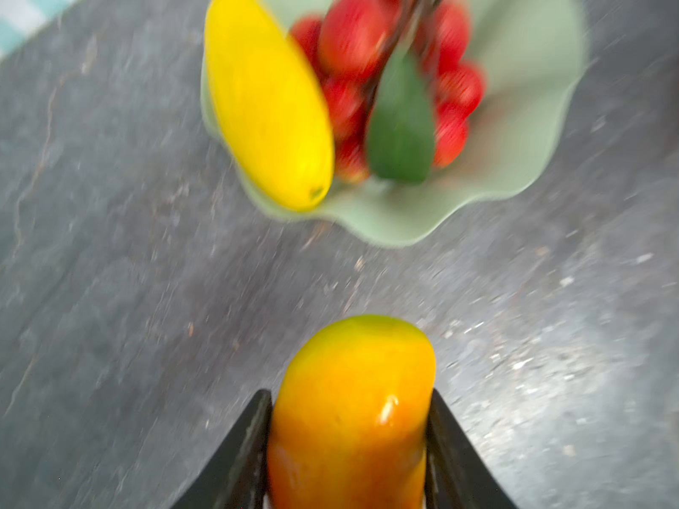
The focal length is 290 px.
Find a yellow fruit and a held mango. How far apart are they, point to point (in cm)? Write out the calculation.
Yellow fruit: pixel (270, 101), depth ≈ 13.3 cm
Held mango: pixel (354, 409), depth ≈ 7.2 cm
Gap across the image ≈ 10.9 cm
Depth gap = 13.3 - 7.2 = 6.1 cm
Distance = √(gap across the image² + depth gap²) = √(10.9² + 6.1²) = 12.5 cm
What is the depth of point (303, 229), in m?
0.224
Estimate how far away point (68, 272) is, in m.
0.242
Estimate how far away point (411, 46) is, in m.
0.133
